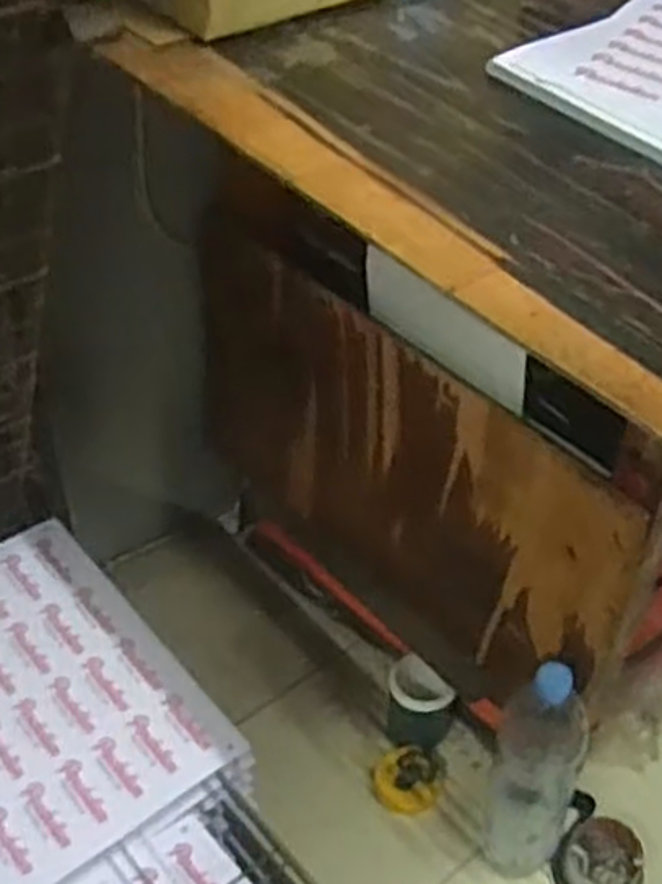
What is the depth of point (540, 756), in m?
1.006
